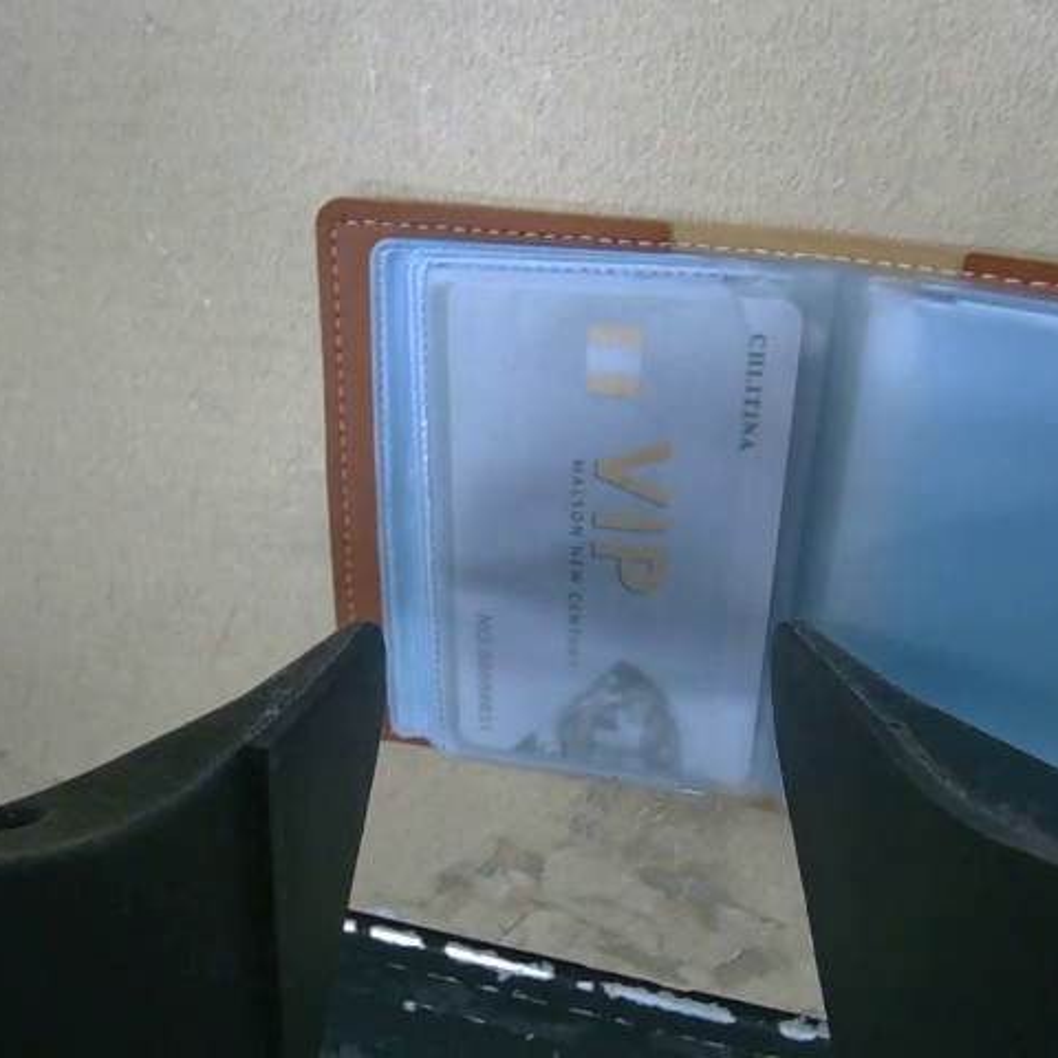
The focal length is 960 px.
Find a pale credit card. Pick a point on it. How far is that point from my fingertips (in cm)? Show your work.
Where the fingertips would meet: pixel (576, 643), depth ≈ 15.0 cm
Pale credit card: pixel (611, 452), depth ≈ 15.4 cm
Ahead = object depth − fingertip depth = 15.4 − 15.0 = 0.4 cm
Right of the fingertips ≈ 0.6 cm
Down from the fingertips ≈ -3.0 cm
Straight-line distance = √(ahead² + right² + down²) = √(0.4² + 0.6² + (-3.0)²) = 3.1 cm
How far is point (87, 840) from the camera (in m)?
0.07
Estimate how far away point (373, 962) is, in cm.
22.7
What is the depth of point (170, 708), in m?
0.21
